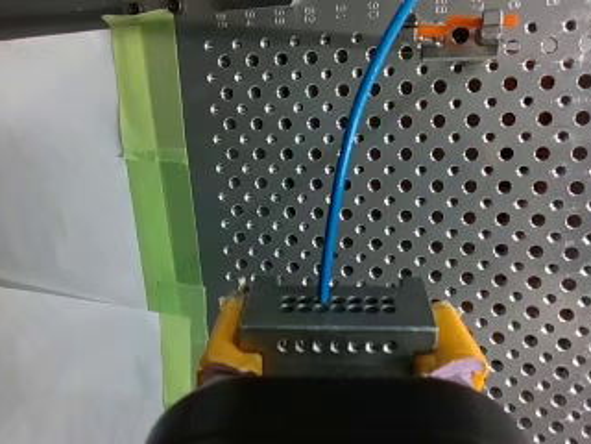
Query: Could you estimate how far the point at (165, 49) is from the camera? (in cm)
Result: 38.6
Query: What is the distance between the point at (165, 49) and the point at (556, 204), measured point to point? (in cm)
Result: 27.3
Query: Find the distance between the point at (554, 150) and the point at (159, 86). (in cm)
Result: 26.1
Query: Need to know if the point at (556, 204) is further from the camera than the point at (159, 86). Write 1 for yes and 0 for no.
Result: 0
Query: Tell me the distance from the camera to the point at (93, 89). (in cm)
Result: 41.4
